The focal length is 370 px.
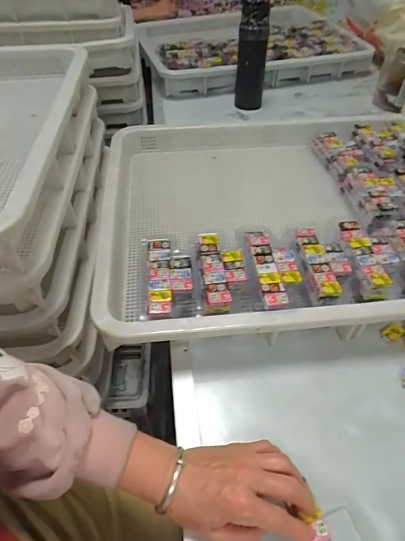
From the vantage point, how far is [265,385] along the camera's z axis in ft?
1.424

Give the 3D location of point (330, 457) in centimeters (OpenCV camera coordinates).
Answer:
(13.4, 19.5, 38.4)

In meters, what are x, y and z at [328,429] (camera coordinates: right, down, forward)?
(0.138, 0.174, 0.402)

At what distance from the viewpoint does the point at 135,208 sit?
0.785m

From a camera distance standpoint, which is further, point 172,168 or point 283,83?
point 283,83

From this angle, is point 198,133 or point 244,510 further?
point 198,133

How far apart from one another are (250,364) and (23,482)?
261mm

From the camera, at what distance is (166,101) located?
967 millimetres

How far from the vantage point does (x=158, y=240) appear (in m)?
0.496

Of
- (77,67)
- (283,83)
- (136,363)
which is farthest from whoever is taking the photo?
(283,83)

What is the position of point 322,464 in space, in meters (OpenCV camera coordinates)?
(0.124, 0.200, 0.380)

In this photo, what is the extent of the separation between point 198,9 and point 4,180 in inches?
63.31

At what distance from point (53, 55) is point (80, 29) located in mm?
243

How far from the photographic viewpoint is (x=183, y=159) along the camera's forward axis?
0.762 meters

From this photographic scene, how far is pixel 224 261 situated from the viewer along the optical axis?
1.560 feet

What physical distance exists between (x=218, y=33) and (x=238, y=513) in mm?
1470

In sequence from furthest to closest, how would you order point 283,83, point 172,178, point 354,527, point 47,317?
1. point 283,83
2. point 172,178
3. point 47,317
4. point 354,527

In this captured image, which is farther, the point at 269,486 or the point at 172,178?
the point at 172,178

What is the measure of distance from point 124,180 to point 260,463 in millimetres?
596

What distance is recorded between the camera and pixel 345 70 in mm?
1075

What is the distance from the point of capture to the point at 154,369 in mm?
809

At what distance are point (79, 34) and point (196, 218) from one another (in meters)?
0.472

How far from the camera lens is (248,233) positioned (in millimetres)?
520
